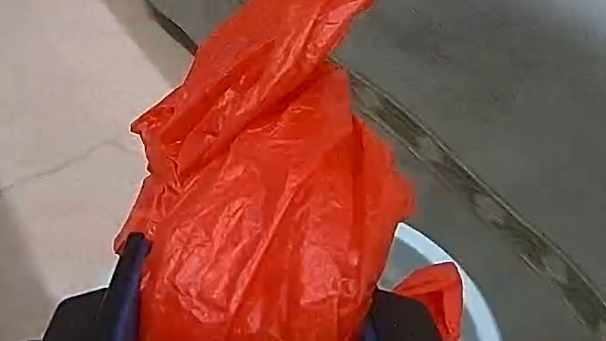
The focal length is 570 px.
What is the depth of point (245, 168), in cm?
11.2
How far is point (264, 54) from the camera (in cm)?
13.1
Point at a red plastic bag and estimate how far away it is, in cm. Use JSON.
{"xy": [270, 205], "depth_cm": 10.3}
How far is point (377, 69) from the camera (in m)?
0.531
